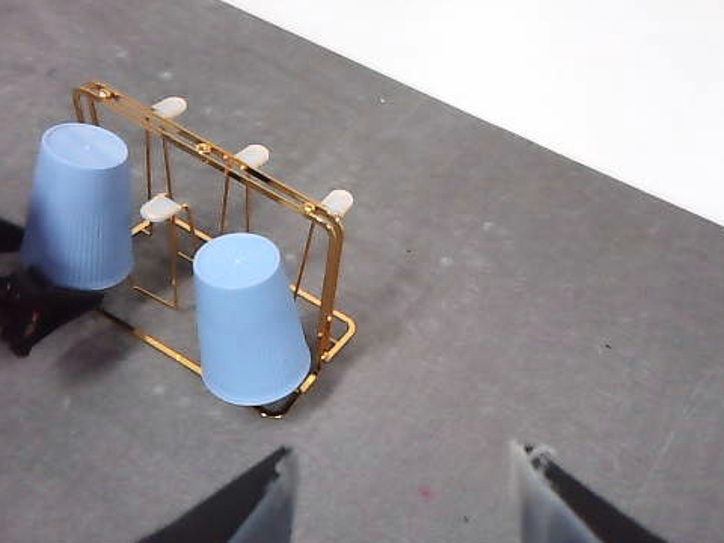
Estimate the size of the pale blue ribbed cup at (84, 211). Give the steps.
Real size ≈ 11.3 cm
Opposite edges: (71, 288), (99, 129)
Size in the image = √((99 − 71)² + (288 − 129)²) = 161 px
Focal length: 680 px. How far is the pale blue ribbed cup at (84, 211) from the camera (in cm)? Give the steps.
Distance from the camera = focal length × real size / size in the image = 680 × 11.3 / 161 = 47.7 cm
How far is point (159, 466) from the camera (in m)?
0.49
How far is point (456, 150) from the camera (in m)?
0.82
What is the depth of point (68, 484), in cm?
47.1
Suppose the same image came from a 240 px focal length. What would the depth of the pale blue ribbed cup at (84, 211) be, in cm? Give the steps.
Distance from the camera = focal length × real size / size in the image = 240 × 11.3 / 161 = 16.8 cm
